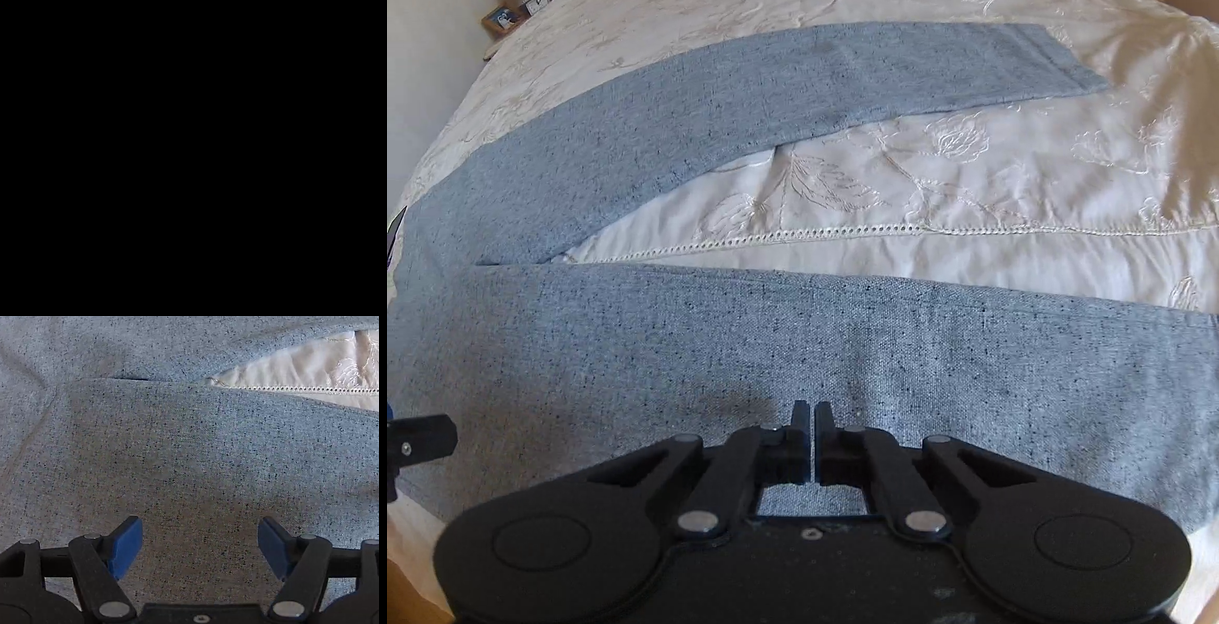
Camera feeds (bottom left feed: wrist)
**Question:** Are the camera and the point at column 227, row 370 more than 20 inches apart? Reply YES or NO.
**Answer:** NO

**Question:** For this image, determine the depth of the point at column 316, row 360. Measure in inches. Use a full sentence.
**Answer:** The photo places the point at column 316, row 360 at a depth of 10 inches.

**Question:** Quick check: how far is the point at column 194, row 408 from the point at column 251, row 424? Measure in inches. Use a full sentence.
**Answer:** The direct distance between the point at column 194, row 408 and the point at column 251, row 424 works out to 2 inches.

**Question:** Which of the point at column 53, row 423 or the point at column 295, row 479 is the shorter distance from the camera? Use a full sentence.
**Answer:** Of the point at column 53, row 423 and the point at column 295, row 479, nearest the camera position is the point at column 295, row 479.

